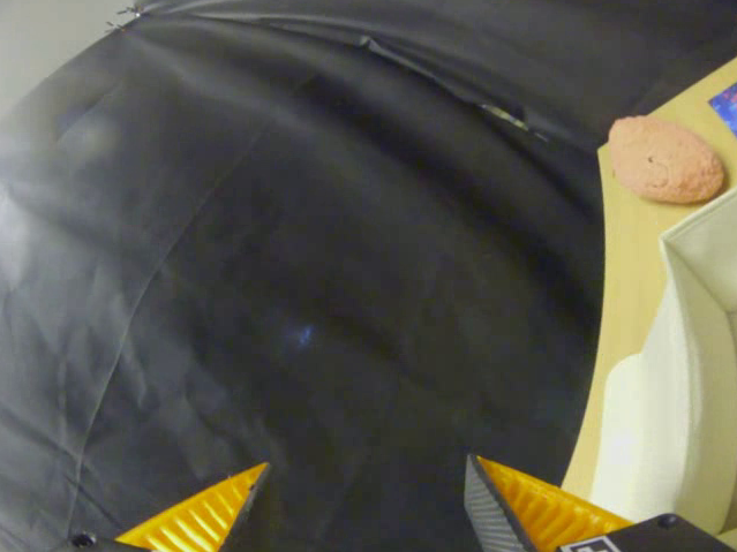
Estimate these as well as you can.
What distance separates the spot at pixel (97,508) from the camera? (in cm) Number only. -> 33.7
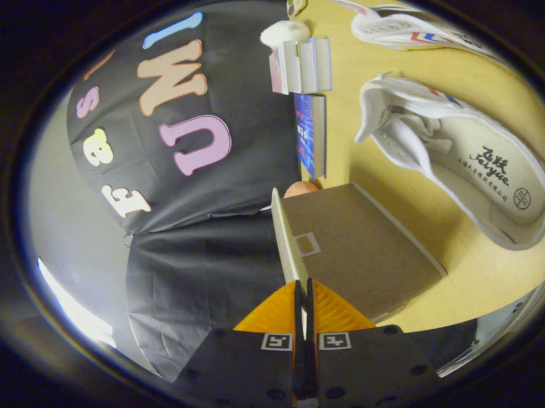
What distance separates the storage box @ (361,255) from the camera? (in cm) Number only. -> 19.0
